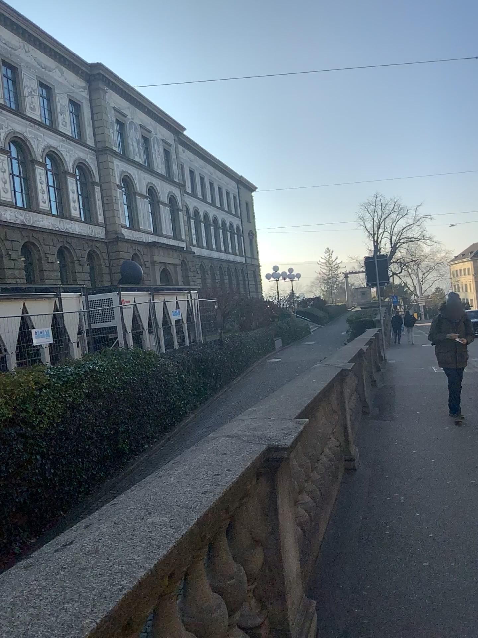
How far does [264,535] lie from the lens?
2318 millimetres

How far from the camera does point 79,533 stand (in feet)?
4.31

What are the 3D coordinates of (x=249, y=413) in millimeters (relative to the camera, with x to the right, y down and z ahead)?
(59, 542, 2824)

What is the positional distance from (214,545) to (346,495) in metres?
2.97

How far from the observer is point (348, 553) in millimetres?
3455

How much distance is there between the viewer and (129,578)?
1.09 metres

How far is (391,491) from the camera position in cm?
468

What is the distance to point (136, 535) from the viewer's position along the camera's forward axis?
1.28 m

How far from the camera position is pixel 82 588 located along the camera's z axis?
3.43ft

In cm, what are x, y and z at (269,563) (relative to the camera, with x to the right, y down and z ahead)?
(13, 109, 230)

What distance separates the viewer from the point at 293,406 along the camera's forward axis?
319 cm

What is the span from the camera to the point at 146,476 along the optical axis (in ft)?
5.85

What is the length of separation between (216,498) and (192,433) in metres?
0.84

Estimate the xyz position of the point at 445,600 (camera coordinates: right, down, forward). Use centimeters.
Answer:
(113, 156, 287)
